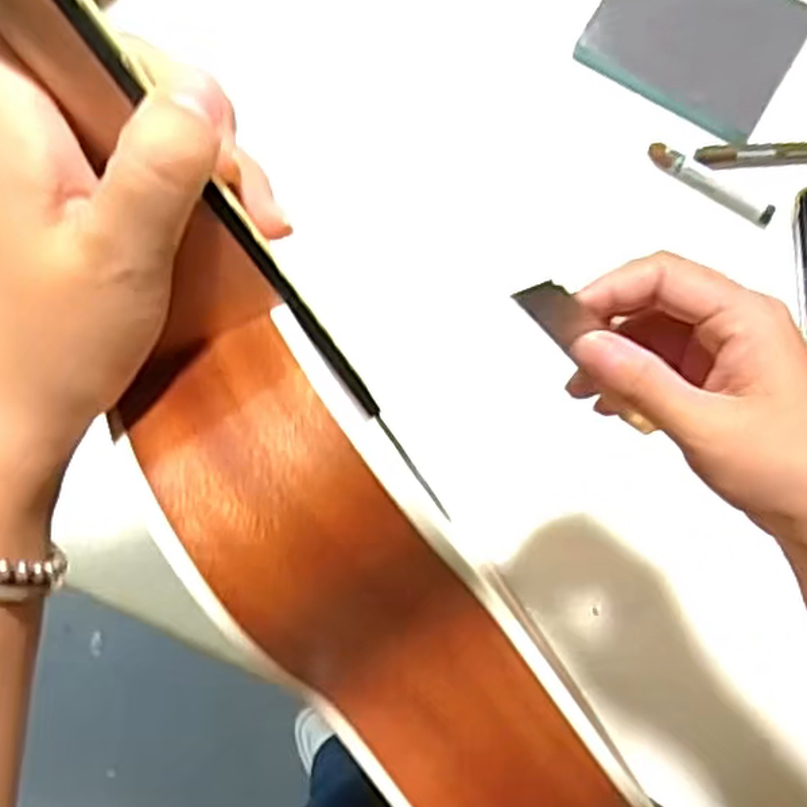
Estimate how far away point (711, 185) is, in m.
0.520
